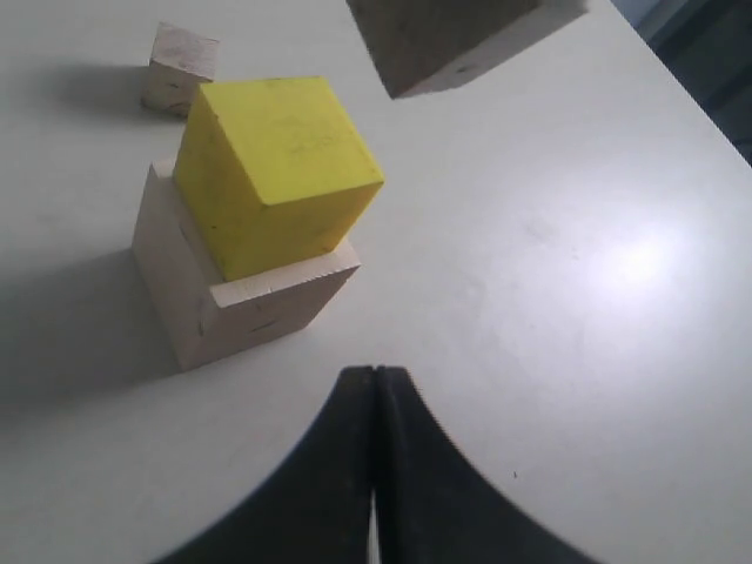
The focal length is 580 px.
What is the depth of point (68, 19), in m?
0.39
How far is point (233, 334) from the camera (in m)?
0.29
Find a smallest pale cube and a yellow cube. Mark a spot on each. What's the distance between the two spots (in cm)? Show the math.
Smallest pale cube: pixel (183, 58), depth ≈ 36.4 cm
Yellow cube: pixel (277, 175), depth ≈ 21.7 cm
Difference in the image plane ≈ 12.5 cm
Depth difference = 36.4 - 21.7 = 14.7 cm
Distance = √(difference in the image plane² + depth difference²) = √(12.5² + 14.7²) = 19.3 cm
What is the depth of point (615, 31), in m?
0.80
